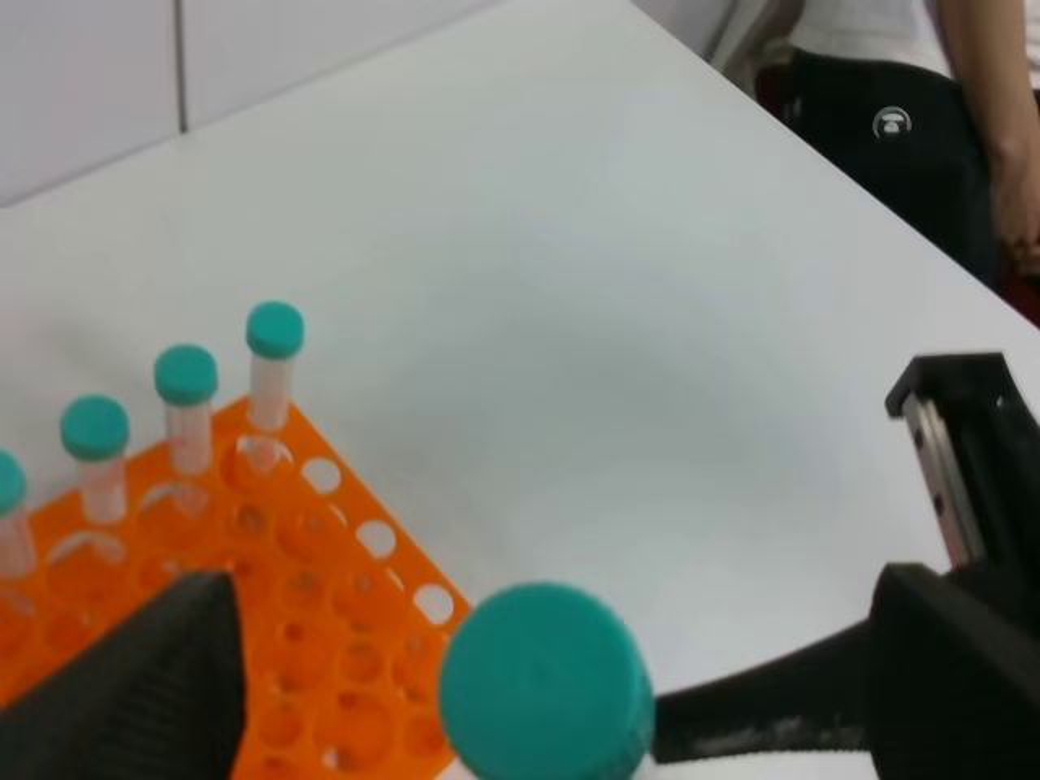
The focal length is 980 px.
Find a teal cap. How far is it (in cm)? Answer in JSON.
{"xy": [546, 697], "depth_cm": 8.5}
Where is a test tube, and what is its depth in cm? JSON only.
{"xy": [95, 426], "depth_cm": 30.9}
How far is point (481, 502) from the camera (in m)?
0.445
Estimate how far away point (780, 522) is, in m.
0.480
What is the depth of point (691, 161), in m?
0.602
